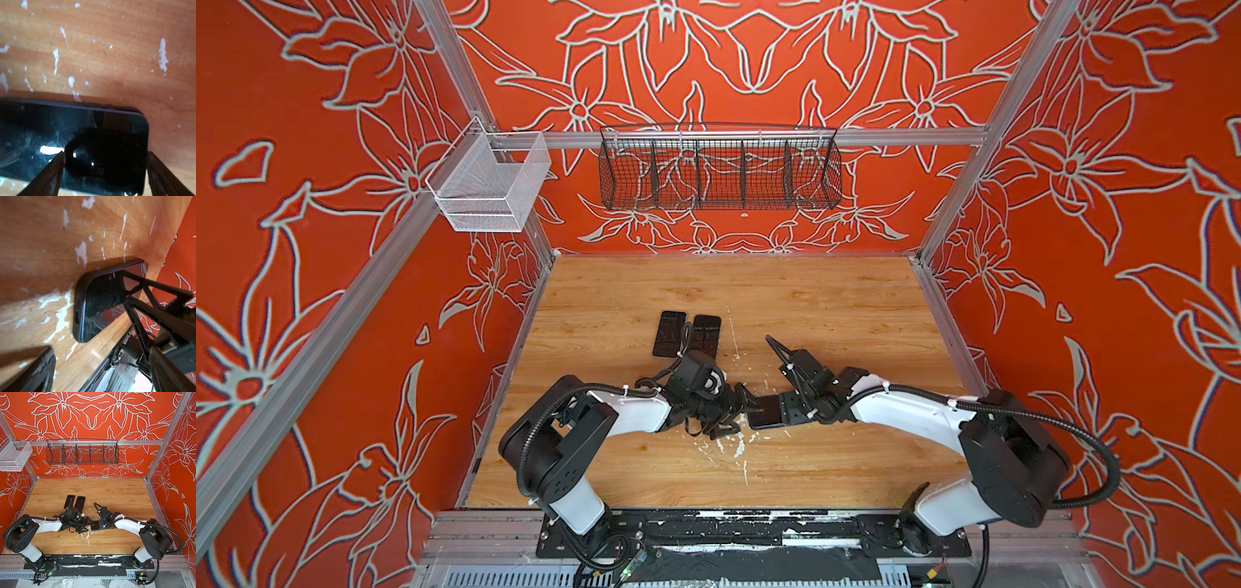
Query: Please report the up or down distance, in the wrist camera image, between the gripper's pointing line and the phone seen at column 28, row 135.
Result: up: 0.3 in
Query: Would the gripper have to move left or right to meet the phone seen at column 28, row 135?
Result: left
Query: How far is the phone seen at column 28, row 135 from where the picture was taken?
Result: 4.1 in
